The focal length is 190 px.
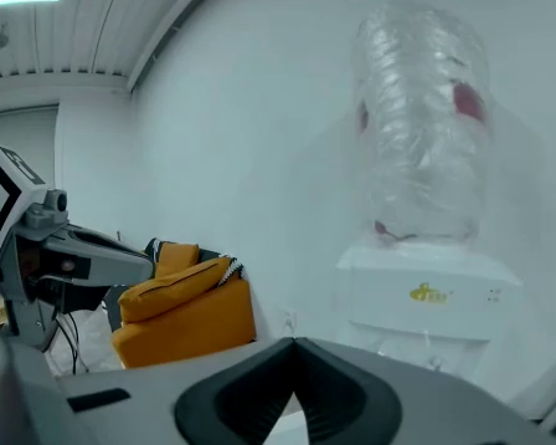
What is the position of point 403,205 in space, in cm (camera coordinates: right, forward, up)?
(20.7, 27.3, 3.2)

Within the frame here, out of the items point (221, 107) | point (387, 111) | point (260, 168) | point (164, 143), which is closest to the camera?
point (387, 111)

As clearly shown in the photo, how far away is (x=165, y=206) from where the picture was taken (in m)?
1.488

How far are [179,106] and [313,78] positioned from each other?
1120 millimetres

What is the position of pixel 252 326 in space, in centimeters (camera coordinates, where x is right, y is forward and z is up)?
(-15.9, 99.8, -60.5)

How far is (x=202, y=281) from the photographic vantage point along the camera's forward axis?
0.795 meters

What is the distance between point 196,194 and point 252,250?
561 millimetres

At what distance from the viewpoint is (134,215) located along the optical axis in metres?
2.274

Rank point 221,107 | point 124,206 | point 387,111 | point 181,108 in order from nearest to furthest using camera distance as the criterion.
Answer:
point 387,111 < point 221,107 < point 181,108 < point 124,206

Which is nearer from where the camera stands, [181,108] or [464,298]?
[464,298]

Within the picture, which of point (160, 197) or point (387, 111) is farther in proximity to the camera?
point (160, 197)

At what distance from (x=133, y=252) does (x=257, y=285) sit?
0.817 m

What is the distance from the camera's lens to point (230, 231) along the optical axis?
3.237 ft

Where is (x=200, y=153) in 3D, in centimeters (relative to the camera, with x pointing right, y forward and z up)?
(-46.9, 108.6, 42.1)

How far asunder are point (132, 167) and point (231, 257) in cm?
229.2

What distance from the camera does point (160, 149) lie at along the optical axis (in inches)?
58.07

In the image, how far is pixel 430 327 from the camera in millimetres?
199

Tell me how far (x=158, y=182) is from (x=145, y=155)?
1.730 feet

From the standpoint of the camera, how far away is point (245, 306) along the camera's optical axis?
3.124 ft

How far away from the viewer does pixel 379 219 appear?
31.7 cm

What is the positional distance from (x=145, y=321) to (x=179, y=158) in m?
1.093

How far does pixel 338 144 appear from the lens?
58.1cm

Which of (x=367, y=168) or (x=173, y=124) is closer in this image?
(x=367, y=168)
